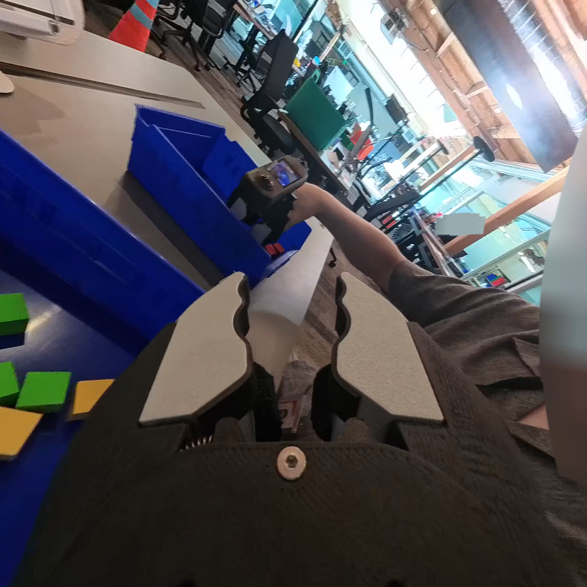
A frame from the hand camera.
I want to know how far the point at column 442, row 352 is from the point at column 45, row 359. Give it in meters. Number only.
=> 0.298
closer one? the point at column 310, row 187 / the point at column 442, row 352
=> point at column 442, row 352
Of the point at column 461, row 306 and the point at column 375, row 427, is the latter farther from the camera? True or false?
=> False.
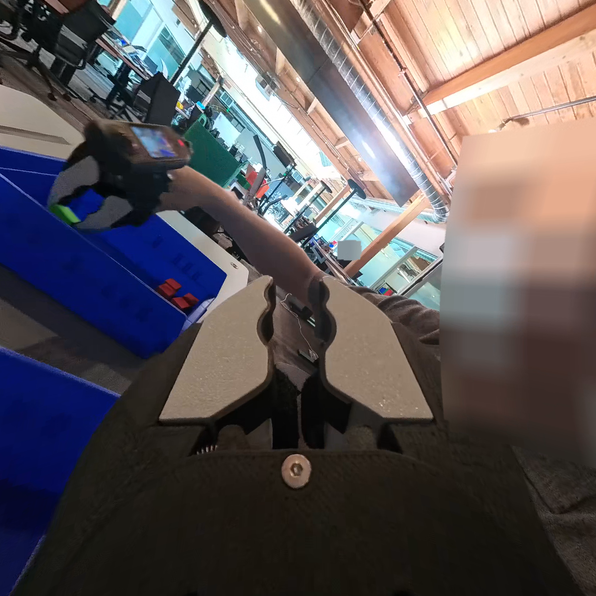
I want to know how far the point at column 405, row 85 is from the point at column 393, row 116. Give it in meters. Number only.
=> 0.396
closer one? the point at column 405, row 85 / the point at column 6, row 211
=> point at column 6, row 211
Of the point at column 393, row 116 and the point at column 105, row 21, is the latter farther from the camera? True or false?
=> False.
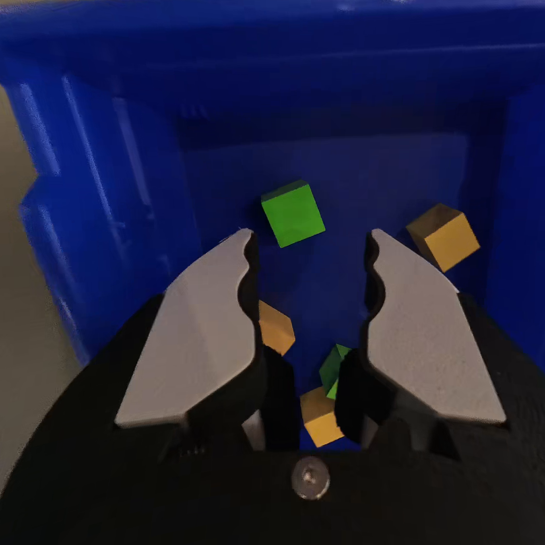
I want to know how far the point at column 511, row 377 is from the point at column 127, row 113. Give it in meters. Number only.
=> 0.139
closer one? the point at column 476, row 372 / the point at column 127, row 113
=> point at column 476, row 372
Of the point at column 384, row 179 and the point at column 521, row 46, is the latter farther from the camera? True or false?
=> False.
